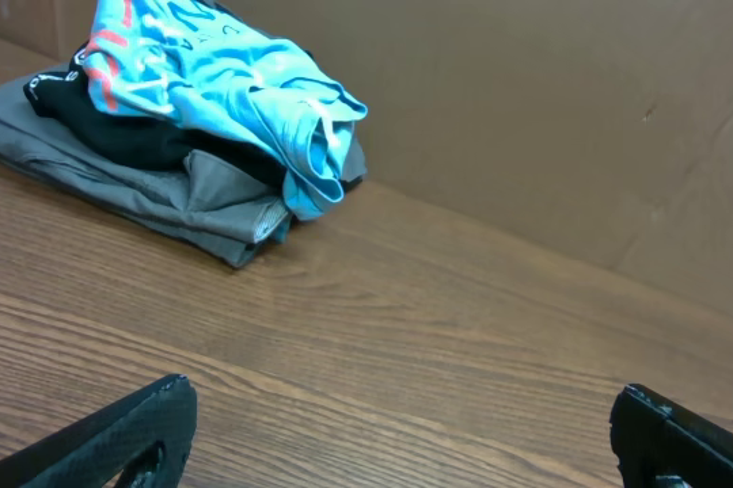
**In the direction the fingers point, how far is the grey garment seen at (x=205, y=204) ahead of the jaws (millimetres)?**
The grey garment seen at (x=205, y=204): 249 millimetres.

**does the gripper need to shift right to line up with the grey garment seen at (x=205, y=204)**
No

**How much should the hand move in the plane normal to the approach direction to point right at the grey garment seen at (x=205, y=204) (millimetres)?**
Move 157 millimetres to the left and 49 millimetres down.

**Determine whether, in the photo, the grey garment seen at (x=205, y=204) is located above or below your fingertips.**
The grey garment seen at (x=205, y=204) appears above the fingertips in the photo.

